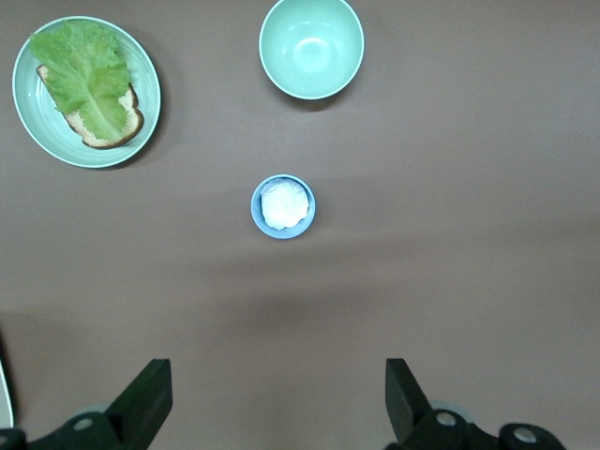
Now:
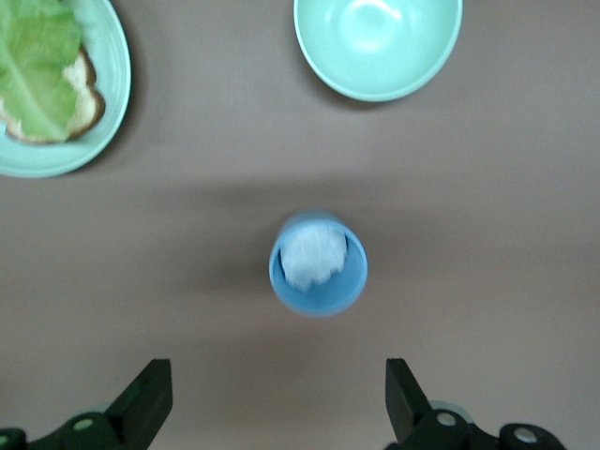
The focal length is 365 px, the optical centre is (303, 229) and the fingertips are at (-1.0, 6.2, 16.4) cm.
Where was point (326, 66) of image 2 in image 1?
[285, 83]
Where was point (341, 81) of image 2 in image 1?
[296, 91]
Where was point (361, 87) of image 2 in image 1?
[310, 93]
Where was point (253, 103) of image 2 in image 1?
[240, 112]
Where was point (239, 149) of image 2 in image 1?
[233, 144]
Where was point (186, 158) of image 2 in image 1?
[197, 152]
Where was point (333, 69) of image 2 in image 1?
[290, 84]
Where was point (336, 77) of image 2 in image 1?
[292, 89]
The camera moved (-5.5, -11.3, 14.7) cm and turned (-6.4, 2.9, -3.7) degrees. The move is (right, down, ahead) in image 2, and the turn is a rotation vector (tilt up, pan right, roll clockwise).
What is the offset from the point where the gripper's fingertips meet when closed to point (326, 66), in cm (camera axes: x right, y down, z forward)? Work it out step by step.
Same point in image 1: (285, 83)
Lens distortion: small
Corrected for the turn = (285, 83) rotated by (6.4, -2.9, 3.7) degrees = (276, 31)
Shift in x = 276 - 326 = -50 px
Pixels from centre = 276 - 303 = -27 px
Depth = (focal length * move right - pixels from centre * move ahead) / shift = (365 * (-5.5) - (-27) * 14.7) / (-50) = (-2007.5 - (-396.9)) / (-50) = -1610.6 / (-50) = 32.2 cm
Right of the camera = (x - centre x) * depth / focal length = (326 - 303) * 32.2 / 365 = 2.0 cm
Down from the camera = (y - centre y) * depth / focal length = (66 - 229) * 32.2 / 365 = -14.4 cm
Offset = (right, down, depth) - fingertips = (2.0, -14.4, 32.2) - (-1.0, 6.2, 16.4) = (3.0, -20.6, 15.8) cm
Between the fingers? no
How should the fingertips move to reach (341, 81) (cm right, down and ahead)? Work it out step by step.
Same point in image 1: (296, 91)
Lens distortion: small
Corrected for the turn = (296, 91) rotated by (6.4, -2.9, 3.7) degrees = (287, 41)
Shift in x = 287 - 341 = -54 px
Pixels from centre = 287 - 303 = -16 px
Depth = (focal length * move right - pixels from centre * move ahead) / shift = (365 * (-5.5) - (-16) * 14.7) / (-54) = (-2007.5 - (-235.2)) / (-54) = -1772.3 / (-54) = 32.8 cm
Right of the camera = (x - centre x) * depth / focal length = (341 - 303) * 32.8 / 365 = 3.4 cm
Down from the camera = (y - centre y) * depth / focal length = (81 - 229) * 32.8 / 365 = -13.3 cm
Offset = (right, down, depth) - fingertips = (3.4, -13.3, 32.8) - (-1.0, 6.2, 16.4) = (4.4, -19.5, 16.4) cm
Between the fingers? no
